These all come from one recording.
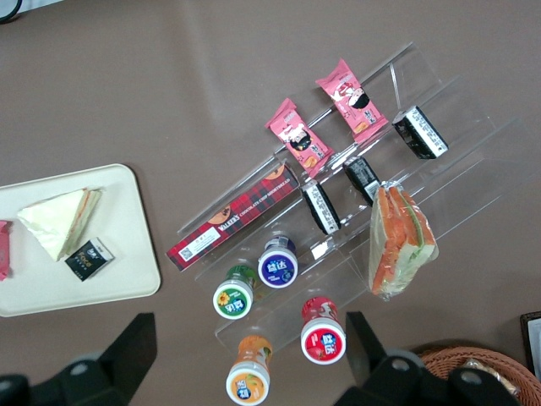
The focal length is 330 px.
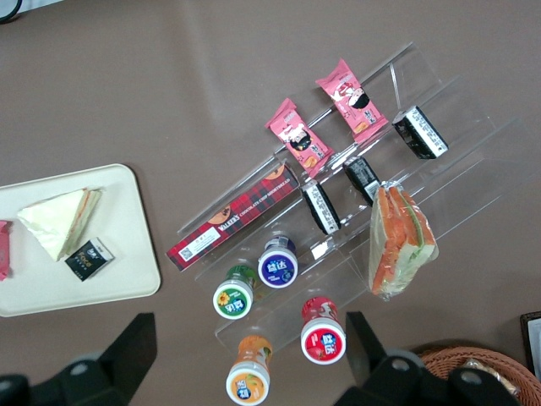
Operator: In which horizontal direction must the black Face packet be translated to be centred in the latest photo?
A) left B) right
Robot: B) right
